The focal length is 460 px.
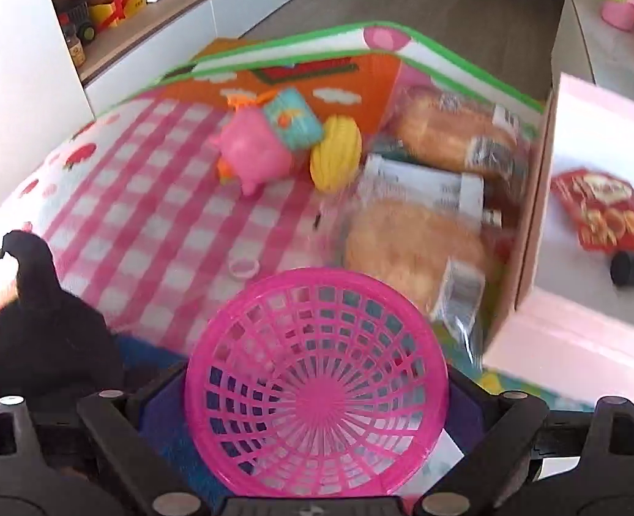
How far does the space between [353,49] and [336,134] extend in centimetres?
17.5

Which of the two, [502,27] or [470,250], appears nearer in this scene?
[470,250]

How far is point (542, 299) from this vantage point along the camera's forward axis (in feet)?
0.532

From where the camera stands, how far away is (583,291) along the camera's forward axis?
0.774 feet

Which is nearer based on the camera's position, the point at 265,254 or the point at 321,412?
the point at 321,412

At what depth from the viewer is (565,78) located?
0.851 feet

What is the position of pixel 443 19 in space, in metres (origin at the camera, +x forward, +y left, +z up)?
(1.606, -0.511, 0.954)

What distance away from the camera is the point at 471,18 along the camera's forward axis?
162.9 cm

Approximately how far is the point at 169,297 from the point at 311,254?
0.084 meters

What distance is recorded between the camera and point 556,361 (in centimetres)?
18.2

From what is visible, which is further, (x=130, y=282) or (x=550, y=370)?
(x=130, y=282)

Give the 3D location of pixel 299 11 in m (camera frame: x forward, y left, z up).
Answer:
(1.658, 0.068, 0.997)

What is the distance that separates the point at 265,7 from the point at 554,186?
162.8cm

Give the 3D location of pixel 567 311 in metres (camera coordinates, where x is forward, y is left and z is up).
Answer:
(0.159, -0.098, -0.021)

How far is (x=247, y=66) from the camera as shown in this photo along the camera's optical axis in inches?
15.14

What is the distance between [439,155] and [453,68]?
16.1 cm

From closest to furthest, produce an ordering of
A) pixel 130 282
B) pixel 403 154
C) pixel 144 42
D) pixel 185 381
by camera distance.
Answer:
pixel 185 381
pixel 130 282
pixel 403 154
pixel 144 42

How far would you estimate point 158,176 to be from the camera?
0.979ft

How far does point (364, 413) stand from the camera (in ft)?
0.425

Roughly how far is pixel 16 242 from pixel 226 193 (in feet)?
0.494

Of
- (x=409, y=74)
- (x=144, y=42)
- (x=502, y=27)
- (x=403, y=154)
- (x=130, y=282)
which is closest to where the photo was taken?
(x=130, y=282)

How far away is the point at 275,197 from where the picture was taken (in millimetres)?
288

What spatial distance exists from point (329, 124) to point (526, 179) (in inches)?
5.16
